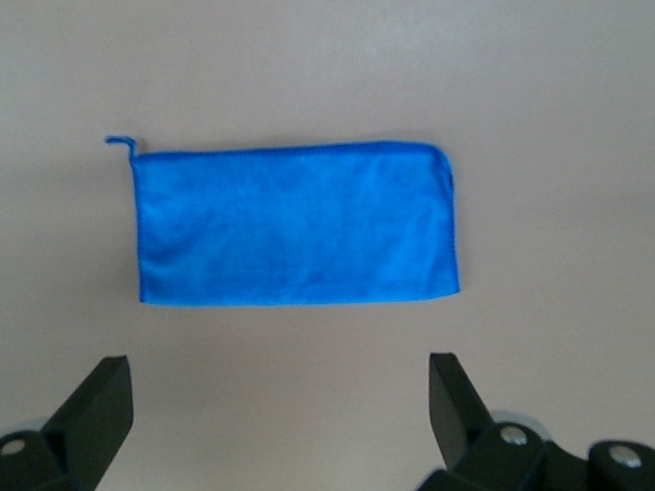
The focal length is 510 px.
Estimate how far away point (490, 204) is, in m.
0.460
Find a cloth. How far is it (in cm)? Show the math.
Pixel: (347, 222)
Endpoints: (137, 221), (453, 221)
Apparent size = 453 - 137 = 316 px
Real size ≈ 28.9 cm
Distance from the camera = focal length · real size / apparent size = 510 · 28.9 / 316 = 46.6 cm
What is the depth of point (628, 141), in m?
0.448
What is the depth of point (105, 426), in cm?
13.0
